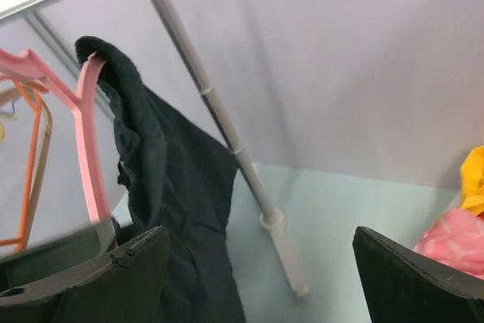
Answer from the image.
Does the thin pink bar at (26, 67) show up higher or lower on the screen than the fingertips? higher
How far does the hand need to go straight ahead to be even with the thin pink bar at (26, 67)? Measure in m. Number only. 0.125
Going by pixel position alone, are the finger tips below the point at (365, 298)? no
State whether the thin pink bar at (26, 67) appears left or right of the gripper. left
